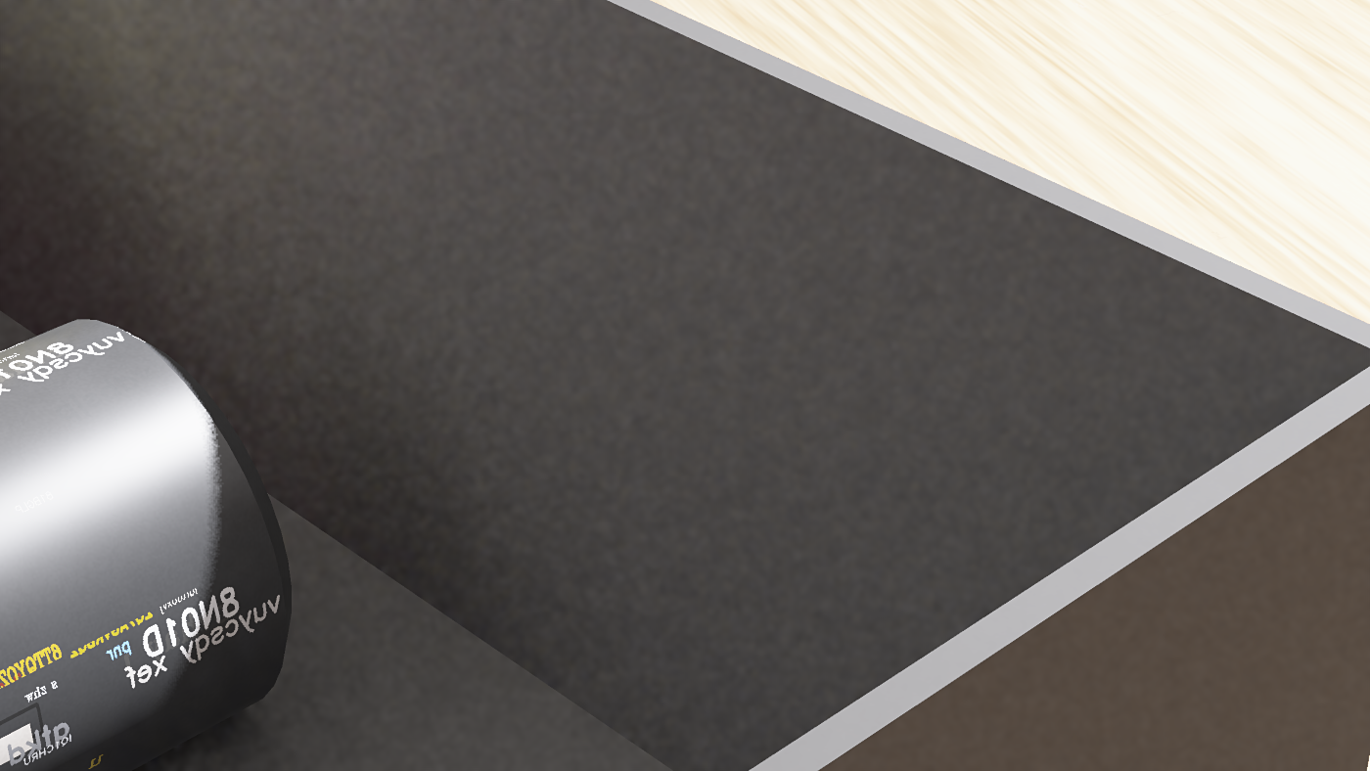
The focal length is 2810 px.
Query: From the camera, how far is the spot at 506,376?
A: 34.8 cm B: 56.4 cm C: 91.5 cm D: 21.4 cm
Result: B
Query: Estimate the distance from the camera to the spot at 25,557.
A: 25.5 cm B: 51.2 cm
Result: B
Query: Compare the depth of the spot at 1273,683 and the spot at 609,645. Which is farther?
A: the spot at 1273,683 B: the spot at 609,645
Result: B
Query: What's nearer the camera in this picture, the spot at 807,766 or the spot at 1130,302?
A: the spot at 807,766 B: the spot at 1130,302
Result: A
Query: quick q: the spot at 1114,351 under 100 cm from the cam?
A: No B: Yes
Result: B
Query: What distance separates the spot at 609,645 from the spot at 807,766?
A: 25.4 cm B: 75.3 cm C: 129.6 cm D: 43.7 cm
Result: A
